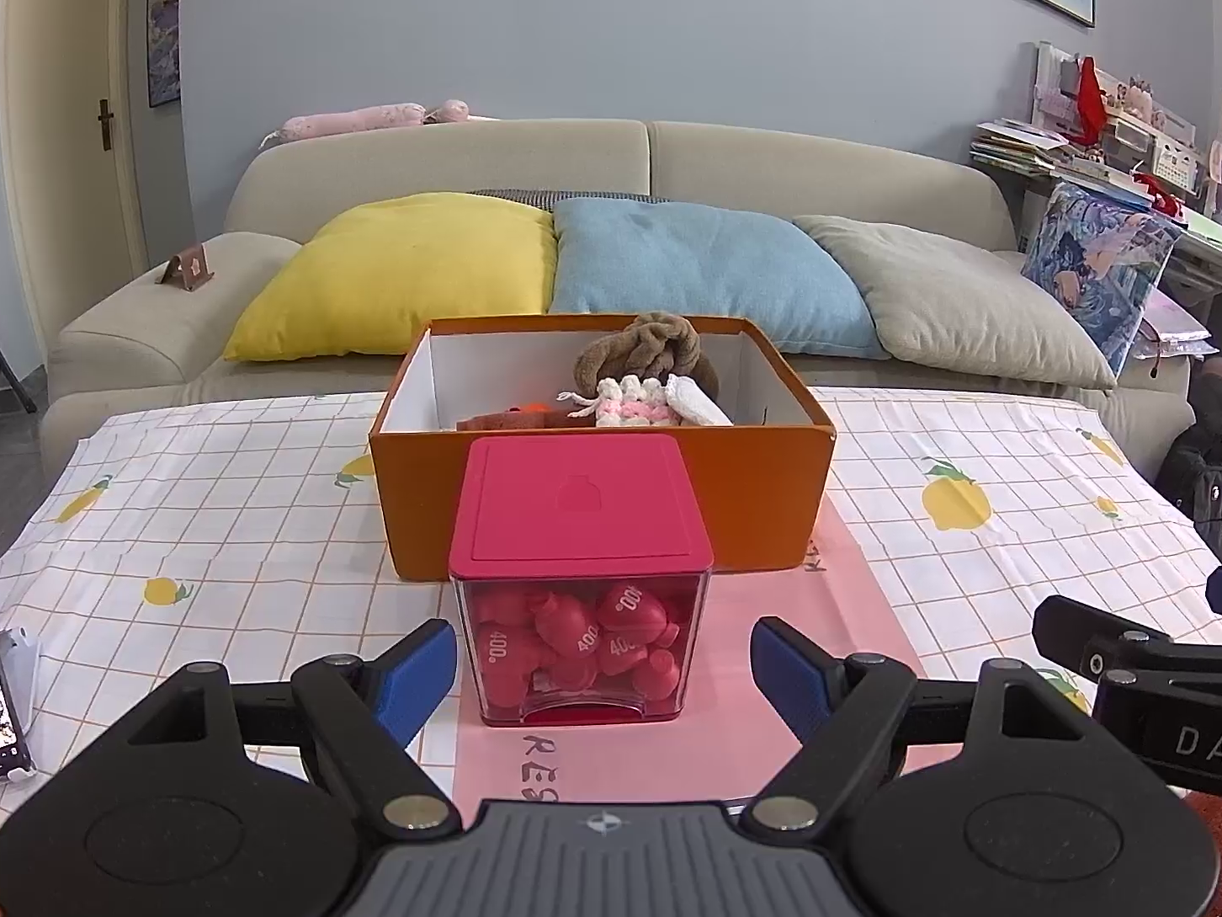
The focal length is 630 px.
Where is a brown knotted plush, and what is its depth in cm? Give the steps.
Pixel: (642, 347)
Endpoints: (577, 355), (701, 353)
Apparent size = √((701 - 577)² + (355 - 353)²) = 124 px
True size ≈ 10.3 cm
Depth = focal length × true size / apparent size = 630 × 10.3 / 124 = 52.3 cm
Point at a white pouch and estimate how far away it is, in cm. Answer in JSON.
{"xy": [697, 406], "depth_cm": 42.7}
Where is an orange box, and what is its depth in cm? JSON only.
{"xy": [768, 500], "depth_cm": 39.3}
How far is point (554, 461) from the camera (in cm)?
33.2
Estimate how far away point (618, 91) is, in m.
1.276
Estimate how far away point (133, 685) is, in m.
0.313
